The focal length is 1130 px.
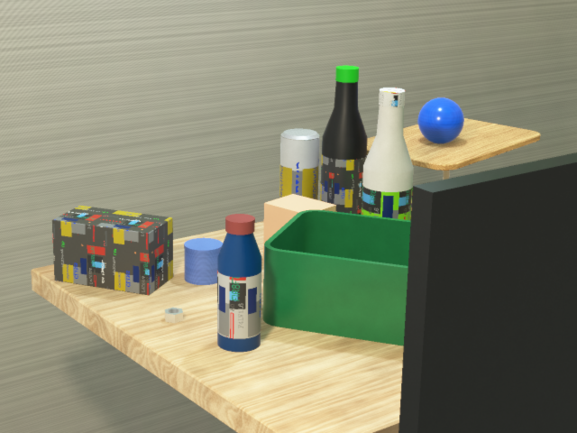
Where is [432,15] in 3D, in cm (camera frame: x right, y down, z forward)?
(27.7, -38.6, 217.8)

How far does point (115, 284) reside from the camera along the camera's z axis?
4.346ft

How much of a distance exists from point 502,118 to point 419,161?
37.21 inches

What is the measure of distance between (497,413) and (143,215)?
0.595 meters

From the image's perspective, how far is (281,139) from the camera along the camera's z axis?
1.530 meters

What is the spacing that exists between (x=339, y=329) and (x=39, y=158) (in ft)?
2.375

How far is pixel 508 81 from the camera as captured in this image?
235.9cm

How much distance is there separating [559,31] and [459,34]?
304 millimetres

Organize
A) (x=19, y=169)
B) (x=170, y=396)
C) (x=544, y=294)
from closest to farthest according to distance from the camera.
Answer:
(x=544, y=294) < (x=19, y=169) < (x=170, y=396)

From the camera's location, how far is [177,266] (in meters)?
1.410

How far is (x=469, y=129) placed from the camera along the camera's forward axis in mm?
1665

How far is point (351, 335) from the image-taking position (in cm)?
120.8

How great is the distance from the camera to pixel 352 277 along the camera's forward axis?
3.902 ft

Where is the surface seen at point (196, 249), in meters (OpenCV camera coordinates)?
(-0.109, 0.039, 1.339)

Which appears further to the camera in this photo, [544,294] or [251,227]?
[251,227]

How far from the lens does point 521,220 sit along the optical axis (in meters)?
0.849

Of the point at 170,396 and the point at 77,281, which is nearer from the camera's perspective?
the point at 77,281
